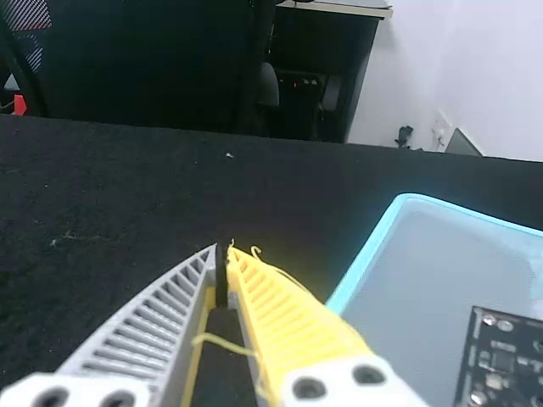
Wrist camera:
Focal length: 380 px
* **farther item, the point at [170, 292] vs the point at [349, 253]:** The point at [349, 253]
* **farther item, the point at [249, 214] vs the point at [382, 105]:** The point at [382, 105]
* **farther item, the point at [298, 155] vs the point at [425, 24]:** The point at [425, 24]
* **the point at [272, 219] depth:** 359 mm
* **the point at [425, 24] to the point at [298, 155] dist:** 1298 mm
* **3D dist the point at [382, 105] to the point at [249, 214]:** 1497 mm
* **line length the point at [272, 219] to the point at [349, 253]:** 77 mm
